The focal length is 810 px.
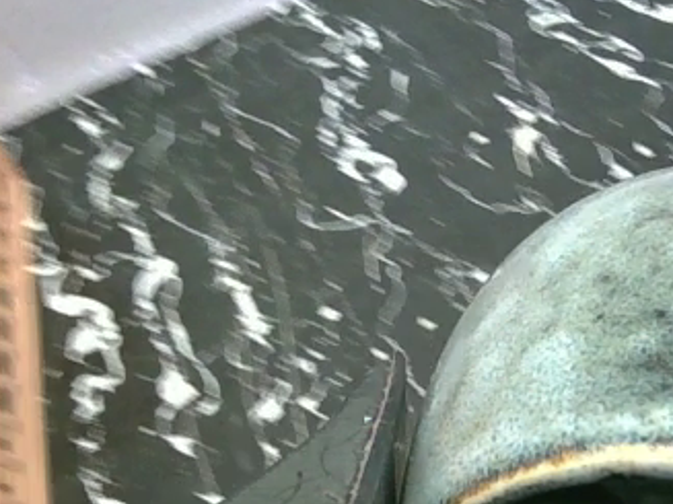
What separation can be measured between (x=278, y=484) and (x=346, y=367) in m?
0.284

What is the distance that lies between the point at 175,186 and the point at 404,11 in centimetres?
19.4

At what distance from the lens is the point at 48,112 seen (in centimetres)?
55.5

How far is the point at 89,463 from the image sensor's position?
1.233 ft

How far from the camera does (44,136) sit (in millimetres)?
538

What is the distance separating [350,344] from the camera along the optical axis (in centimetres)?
38.4

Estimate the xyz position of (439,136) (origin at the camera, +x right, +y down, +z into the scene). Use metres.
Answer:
(0.059, -0.065, 0.460)

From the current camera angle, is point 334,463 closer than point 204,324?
Yes

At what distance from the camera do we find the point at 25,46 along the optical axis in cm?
54.8

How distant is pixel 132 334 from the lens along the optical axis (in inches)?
16.48

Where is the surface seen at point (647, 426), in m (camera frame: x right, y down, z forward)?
(0.030, 0.017, 0.075)

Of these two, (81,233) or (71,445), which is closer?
(71,445)

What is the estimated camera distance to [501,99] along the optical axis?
0.468 metres

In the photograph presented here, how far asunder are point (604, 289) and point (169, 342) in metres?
0.339

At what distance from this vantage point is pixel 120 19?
0.560 m

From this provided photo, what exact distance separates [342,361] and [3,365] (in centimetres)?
15.2

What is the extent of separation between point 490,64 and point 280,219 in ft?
0.532

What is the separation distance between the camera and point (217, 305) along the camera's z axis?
0.418 metres

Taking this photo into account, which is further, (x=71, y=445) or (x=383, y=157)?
(x=383, y=157)

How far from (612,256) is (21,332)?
373mm

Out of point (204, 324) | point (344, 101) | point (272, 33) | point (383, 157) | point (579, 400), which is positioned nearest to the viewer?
point (579, 400)

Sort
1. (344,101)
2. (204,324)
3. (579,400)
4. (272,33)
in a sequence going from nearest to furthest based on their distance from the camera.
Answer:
(579,400), (204,324), (344,101), (272,33)

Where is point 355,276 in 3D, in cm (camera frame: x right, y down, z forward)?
(1.0, 1.3, 41.0)
